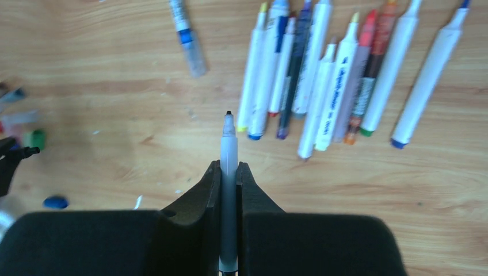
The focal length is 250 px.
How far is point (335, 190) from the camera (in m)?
0.244
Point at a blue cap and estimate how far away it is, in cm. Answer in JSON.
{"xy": [397, 145], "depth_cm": 20.4}
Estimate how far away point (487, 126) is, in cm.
19.0
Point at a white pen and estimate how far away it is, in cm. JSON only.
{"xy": [226, 157], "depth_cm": 12.7}
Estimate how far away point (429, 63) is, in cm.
18.0
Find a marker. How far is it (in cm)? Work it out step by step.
Position in the image: (449, 34)
Endpoints: (422, 69), (439, 77)
Span in the image = sqrt((439 - 422)^2 + (77 - 69)^2) = 19 px
True span ≈ 1.3 cm
Depth = focal length * true span / span in the image = 250 * 1.3 / 19 = 17.1 cm
